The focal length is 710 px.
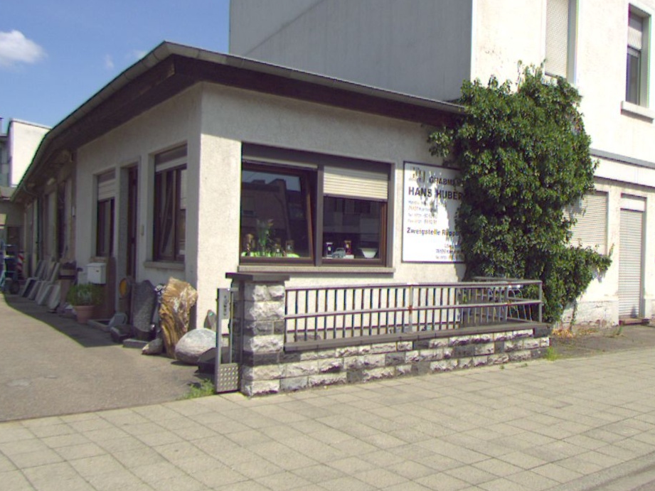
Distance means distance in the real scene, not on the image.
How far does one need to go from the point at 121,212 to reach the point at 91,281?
3.89 ft

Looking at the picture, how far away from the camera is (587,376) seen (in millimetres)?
8293

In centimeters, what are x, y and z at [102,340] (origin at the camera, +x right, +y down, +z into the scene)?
(-298, 122, 943)

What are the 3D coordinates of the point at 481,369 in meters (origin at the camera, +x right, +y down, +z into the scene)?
(1.89, 1.46, 8.55)

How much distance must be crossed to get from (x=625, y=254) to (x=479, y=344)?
7.70m

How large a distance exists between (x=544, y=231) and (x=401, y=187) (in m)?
2.94

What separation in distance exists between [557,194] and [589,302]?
117 inches

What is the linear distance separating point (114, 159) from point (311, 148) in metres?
4.09

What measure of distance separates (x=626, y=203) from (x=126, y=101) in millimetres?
10552

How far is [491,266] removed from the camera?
11.4 meters

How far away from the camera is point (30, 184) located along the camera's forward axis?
23.2 meters

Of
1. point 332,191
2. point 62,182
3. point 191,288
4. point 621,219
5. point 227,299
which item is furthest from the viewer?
point 62,182

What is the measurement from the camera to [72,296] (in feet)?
37.5

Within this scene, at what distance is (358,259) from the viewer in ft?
33.7

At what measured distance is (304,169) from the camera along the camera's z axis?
9.84 meters

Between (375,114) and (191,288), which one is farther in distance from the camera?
(375,114)

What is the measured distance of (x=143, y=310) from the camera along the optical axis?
363 inches

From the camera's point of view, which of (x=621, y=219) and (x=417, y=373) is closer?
(x=417, y=373)

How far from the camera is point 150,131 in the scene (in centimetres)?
1031

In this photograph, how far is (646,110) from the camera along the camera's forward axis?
15.2 metres

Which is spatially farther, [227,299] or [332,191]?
[332,191]

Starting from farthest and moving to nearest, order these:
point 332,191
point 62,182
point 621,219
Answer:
1. point 62,182
2. point 621,219
3. point 332,191

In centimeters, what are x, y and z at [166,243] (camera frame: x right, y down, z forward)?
(-235, -3, 1041)
